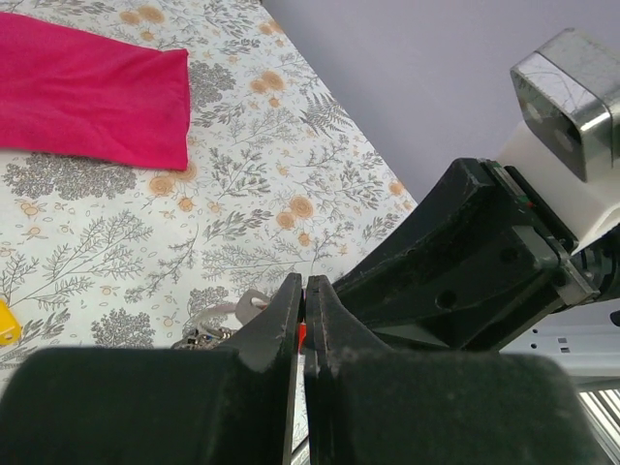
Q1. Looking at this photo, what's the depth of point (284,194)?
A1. 58 cm

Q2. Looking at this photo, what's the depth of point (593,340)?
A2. 40 cm

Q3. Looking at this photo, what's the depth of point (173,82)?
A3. 55 cm

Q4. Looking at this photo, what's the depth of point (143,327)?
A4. 40 cm

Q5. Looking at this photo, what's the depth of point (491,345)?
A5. 19 cm

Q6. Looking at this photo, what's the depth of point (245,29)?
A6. 71 cm

